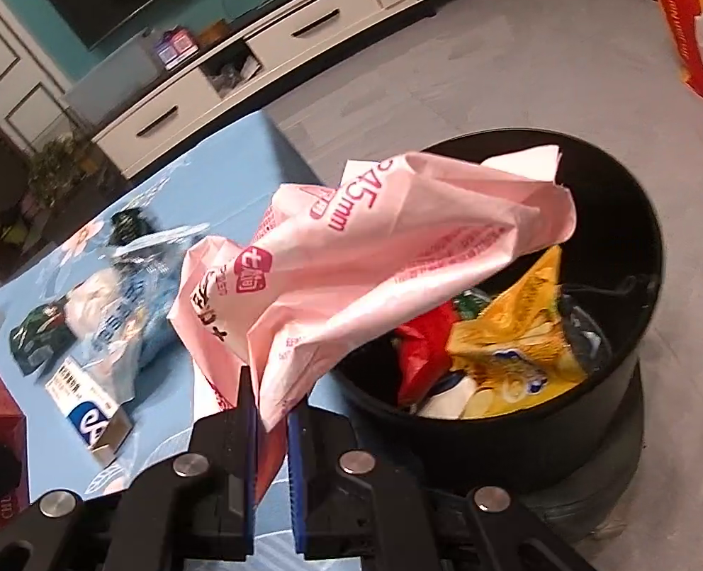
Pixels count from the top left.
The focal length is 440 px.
In camera coordinates, the black trash bin at column 640, row 232 has a depth of 0.214 m.
As for the crumpled pink plastic bag at column 350, row 260 and the surface at column 443, row 431, the farther away is the surface at column 443, row 431.
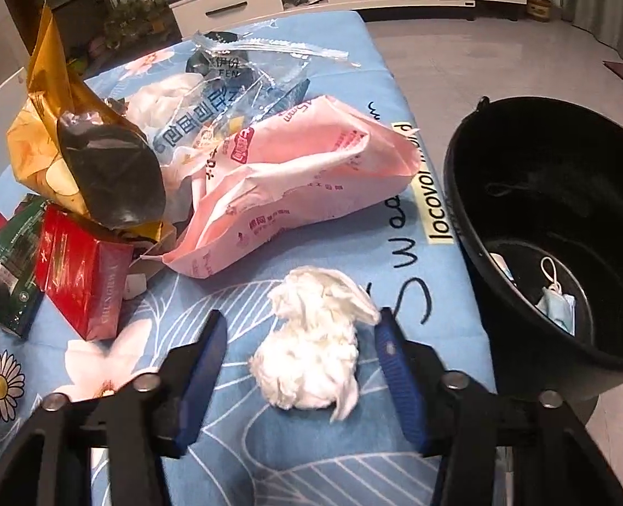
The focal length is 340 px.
In camera coordinates, the black round plastic bin at column 582, row 226 has a depth of 0.251 m.
As for the surface at column 385, row 350 and the surface at column 380, row 17, the farther away is the surface at column 380, row 17.
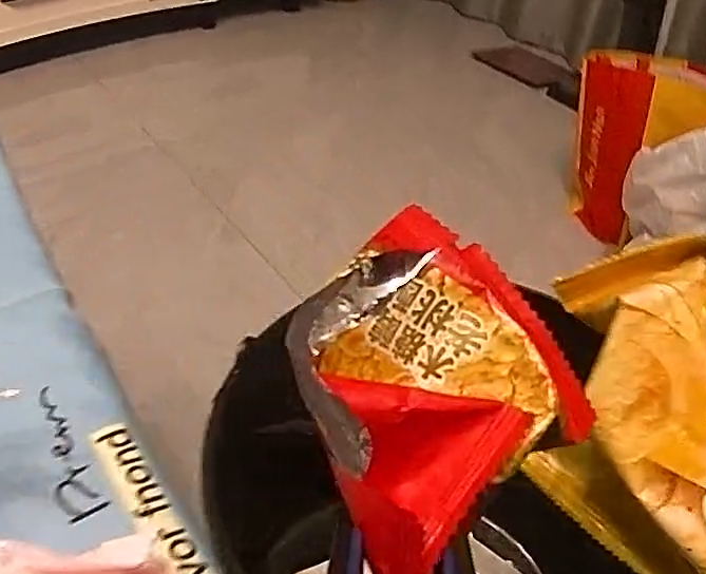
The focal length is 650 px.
In camera coordinates, the blue floral tabletop at column 33, row 253 has a depth of 0.318 m.
As for the red snack wrapper at column 434, row 422 and the surface at column 388, row 269, the farther away is the surface at column 388, row 269.
